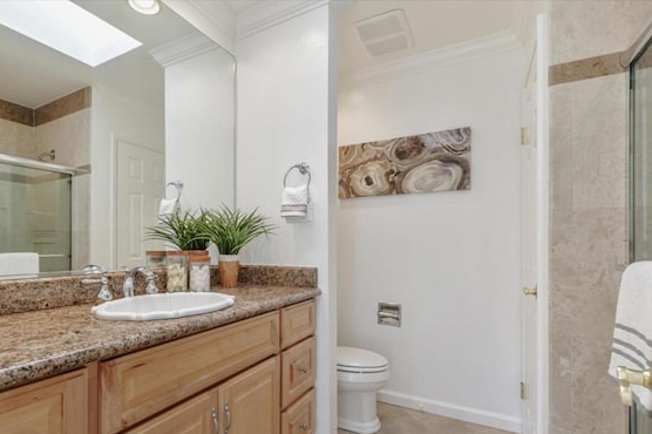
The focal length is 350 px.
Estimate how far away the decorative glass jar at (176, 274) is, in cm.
156.4
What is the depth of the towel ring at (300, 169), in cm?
173.8
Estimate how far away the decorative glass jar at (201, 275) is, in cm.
158.6
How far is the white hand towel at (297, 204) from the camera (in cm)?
166.8
